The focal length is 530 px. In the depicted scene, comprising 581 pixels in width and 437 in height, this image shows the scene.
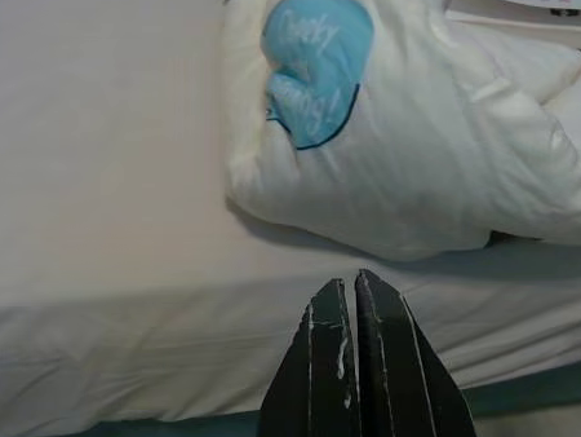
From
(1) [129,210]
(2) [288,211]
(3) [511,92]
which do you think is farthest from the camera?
(1) [129,210]

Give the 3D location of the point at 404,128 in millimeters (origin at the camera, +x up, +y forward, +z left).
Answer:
(42, 247, -54)

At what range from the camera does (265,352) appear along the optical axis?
0.37m

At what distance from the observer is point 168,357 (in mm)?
361

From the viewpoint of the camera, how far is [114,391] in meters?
0.38

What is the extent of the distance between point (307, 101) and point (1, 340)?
241 mm

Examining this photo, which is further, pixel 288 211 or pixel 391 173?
pixel 288 211

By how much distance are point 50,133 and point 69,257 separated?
0.435 ft

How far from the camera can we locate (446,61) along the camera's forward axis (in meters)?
0.24

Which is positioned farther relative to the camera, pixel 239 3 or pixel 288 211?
pixel 239 3

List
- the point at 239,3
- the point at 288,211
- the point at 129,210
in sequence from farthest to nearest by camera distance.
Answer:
the point at 239,3, the point at 129,210, the point at 288,211

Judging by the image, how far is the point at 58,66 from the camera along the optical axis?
1.597ft

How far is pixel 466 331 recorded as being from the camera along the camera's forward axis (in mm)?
374

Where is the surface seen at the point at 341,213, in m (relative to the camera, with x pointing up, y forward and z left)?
(0.003, 0.301, -0.029)

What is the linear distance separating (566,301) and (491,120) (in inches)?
7.30

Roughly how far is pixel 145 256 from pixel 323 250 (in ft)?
0.37

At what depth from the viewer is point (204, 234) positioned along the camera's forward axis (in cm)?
35.2

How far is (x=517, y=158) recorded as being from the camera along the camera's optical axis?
0.805 ft

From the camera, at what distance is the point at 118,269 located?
341 mm

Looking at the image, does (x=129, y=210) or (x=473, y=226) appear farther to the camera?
(x=129, y=210)

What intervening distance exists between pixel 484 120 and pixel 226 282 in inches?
7.14

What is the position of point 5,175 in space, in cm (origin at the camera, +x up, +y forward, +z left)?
(3.2, 39.9, 21.1)

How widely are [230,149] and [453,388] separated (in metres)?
0.29
